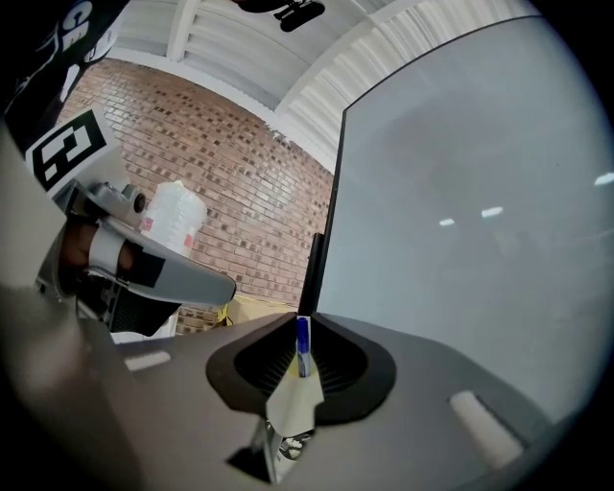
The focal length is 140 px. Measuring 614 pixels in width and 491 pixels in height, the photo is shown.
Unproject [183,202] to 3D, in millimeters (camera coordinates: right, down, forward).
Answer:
(-538, -175, 529)

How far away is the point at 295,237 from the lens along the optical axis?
50.79 inches

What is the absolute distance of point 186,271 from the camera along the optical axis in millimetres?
75

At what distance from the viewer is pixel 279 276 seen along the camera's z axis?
45.14 inches

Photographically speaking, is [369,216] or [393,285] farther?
[369,216]

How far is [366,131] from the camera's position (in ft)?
1.014

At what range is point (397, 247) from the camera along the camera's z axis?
0.565 ft

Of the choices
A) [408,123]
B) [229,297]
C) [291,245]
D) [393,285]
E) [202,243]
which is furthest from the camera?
[291,245]

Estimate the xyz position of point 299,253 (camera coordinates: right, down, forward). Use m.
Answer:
(-0.036, 0.108, 1.301)

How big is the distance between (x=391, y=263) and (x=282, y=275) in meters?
1.063

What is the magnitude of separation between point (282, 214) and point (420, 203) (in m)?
1.143

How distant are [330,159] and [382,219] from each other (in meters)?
1.956

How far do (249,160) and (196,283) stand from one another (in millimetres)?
1289

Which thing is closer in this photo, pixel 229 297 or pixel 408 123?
pixel 229 297

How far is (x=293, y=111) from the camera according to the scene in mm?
1442

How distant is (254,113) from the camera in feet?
3.742

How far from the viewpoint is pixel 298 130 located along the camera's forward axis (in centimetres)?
157.5
